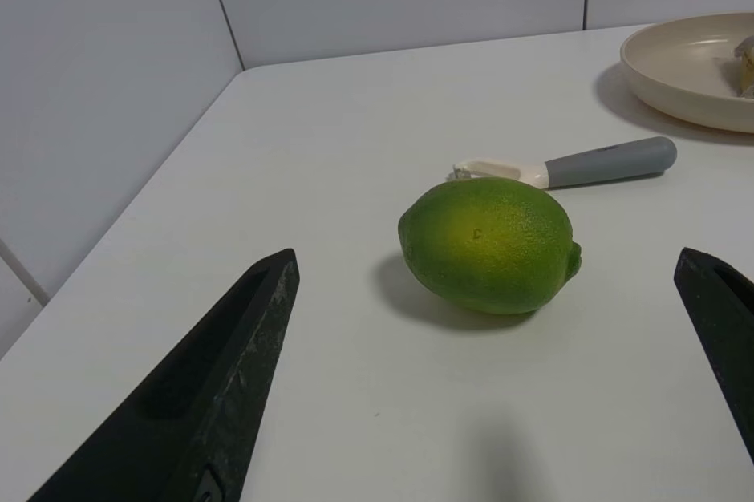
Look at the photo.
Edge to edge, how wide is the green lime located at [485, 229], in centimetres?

roughly 8.0 centimetres

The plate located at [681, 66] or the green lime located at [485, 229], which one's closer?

The closer one is the green lime.

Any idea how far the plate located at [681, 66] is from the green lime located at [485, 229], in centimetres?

Roughly 35.8 centimetres.

